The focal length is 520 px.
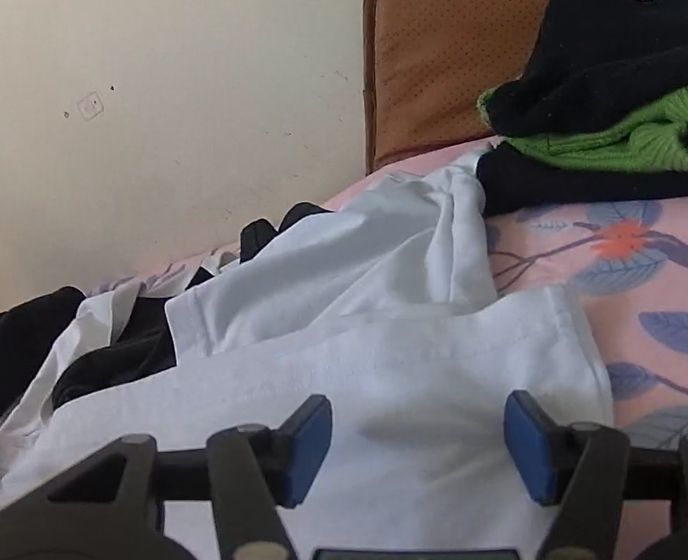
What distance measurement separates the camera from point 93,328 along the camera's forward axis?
1.312ft

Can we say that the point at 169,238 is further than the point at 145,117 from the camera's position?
Yes

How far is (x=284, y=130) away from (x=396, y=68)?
12.0 centimetres

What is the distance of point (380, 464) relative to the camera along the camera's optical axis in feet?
0.50

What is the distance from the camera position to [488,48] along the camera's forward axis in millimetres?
371

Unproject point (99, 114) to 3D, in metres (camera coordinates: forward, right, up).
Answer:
(0.495, -0.263, 0.172)

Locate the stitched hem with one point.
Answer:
[499,351]

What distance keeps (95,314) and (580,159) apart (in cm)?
39.1

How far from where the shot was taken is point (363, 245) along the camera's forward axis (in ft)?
0.87

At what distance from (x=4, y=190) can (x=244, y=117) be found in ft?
1.23

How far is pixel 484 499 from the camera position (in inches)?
5.33

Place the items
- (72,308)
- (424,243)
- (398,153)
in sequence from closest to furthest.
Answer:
(424,243) → (398,153) → (72,308)

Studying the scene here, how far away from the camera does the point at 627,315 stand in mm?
168

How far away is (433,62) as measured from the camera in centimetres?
38.9

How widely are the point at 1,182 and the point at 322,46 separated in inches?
18.29

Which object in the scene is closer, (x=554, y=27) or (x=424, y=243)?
(x=424, y=243)

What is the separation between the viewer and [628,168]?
0.697ft

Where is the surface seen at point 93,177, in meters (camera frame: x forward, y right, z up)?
(0.538, -0.286, 0.113)
